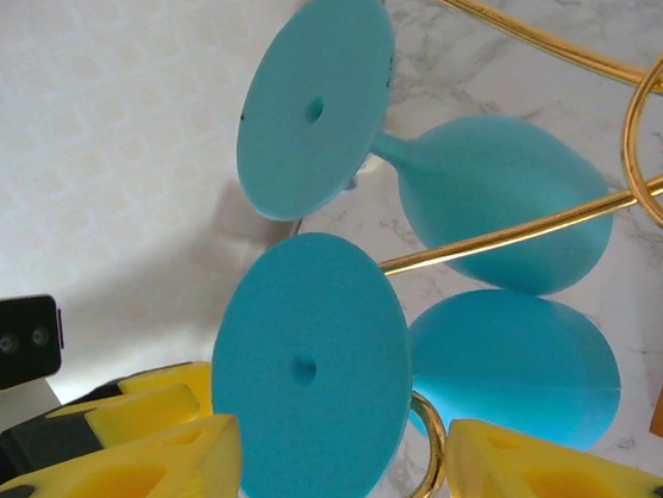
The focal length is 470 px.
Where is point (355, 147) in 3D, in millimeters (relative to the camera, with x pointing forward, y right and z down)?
(129, 7, -28)

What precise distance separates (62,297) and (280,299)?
0.539 metres

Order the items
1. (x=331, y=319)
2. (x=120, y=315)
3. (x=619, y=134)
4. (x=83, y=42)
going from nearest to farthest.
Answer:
(x=331, y=319)
(x=619, y=134)
(x=83, y=42)
(x=120, y=315)

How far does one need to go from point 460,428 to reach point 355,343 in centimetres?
3.4

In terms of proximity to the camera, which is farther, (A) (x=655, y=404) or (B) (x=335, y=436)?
(A) (x=655, y=404)

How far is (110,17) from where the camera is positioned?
1.723 feet

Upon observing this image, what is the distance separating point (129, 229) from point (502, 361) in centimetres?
54.1

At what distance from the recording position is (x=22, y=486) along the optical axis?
6.5 cm

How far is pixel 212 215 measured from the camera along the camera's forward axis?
67.4 centimetres

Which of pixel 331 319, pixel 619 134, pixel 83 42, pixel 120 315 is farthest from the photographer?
pixel 120 315

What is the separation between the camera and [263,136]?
0.548 ft

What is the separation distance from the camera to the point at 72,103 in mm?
523

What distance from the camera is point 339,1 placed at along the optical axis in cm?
14.5

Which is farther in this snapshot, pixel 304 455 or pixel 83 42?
pixel 83 42

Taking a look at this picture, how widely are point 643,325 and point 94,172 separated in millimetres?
580

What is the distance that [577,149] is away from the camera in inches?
16.76

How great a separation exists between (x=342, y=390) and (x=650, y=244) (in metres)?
0.362

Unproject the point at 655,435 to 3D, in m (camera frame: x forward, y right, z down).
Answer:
(0.322, 0.230, 0.132)

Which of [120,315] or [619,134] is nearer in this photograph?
[619,134]

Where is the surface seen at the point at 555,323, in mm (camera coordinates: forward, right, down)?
(190, 93, 31)

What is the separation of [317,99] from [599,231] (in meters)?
0.152

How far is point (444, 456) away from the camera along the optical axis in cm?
9.4

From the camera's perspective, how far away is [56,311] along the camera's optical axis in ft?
0.807
